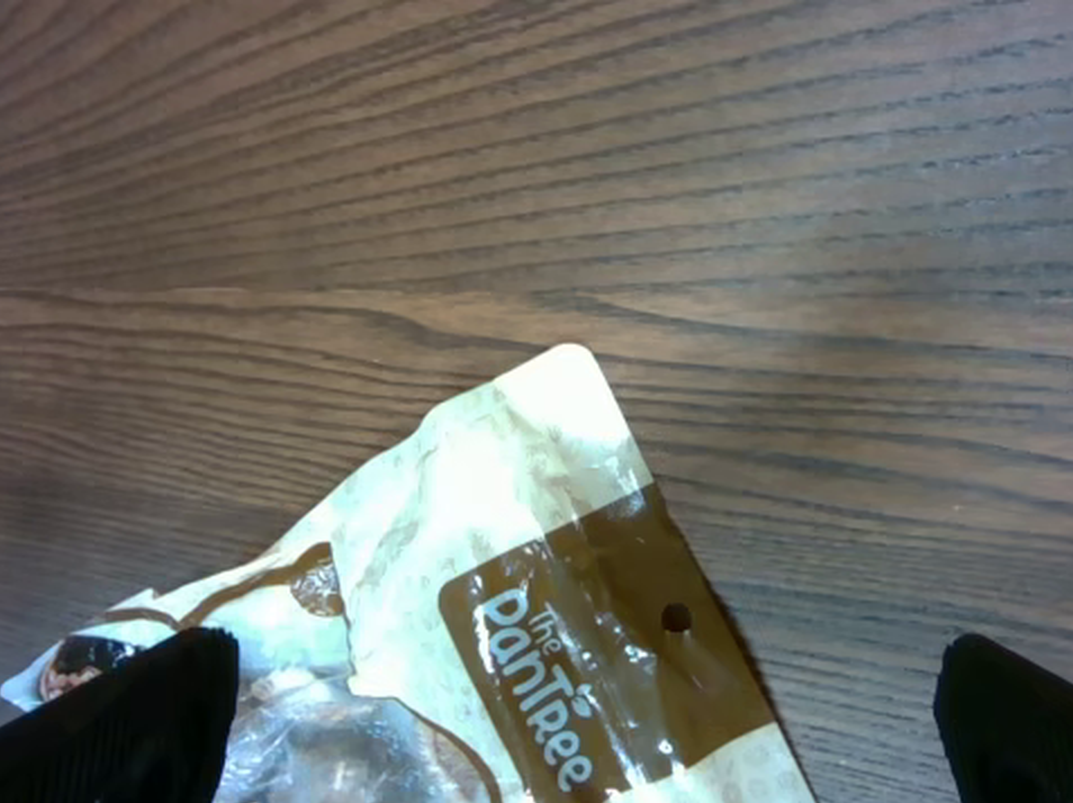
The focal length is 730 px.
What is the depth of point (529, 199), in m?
0.197
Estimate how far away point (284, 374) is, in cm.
23.4
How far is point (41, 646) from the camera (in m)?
0.297
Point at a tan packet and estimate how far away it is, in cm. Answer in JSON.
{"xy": [540, 630], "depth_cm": 18.6}
